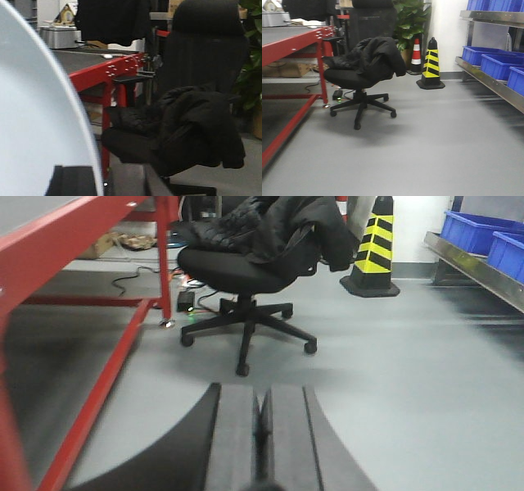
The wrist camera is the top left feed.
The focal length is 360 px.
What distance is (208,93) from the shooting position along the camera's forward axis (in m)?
1.56

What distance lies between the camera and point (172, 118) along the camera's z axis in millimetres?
1581

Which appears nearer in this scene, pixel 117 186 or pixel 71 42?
pixel 117 186

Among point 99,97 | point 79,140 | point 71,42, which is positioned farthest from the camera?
point 71,42

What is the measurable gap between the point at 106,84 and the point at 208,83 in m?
0.55

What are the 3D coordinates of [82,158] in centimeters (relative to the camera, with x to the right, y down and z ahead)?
(-1.8, 2.3, 13.6)

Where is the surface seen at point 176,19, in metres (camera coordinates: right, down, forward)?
(0.244, -0.424, 1.988)

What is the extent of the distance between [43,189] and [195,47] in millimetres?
1883

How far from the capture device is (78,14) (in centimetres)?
234.0

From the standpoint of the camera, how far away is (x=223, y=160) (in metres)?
1.55

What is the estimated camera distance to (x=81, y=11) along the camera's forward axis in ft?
7.63

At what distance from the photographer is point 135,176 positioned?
0.11 meters

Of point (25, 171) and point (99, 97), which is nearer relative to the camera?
point (25, 171)

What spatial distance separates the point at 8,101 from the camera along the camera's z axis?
0.15 meters

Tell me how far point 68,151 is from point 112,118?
5.742ft

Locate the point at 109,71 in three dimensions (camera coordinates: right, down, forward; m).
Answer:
(-0.120, -0.148, 2.050)

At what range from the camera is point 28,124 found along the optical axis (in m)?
0.14

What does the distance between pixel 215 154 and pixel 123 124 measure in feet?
1.60

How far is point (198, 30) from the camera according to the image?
1.96 m

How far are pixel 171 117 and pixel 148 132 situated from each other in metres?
0.23

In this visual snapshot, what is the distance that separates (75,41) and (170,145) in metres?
1.36

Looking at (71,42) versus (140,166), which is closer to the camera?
(140,166)

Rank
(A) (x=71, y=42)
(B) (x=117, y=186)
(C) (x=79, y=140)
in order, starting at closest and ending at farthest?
1. (B) (x=117, y=186)
2. (C) (x=79, y=140)
3. (A) (x=71, y=42)
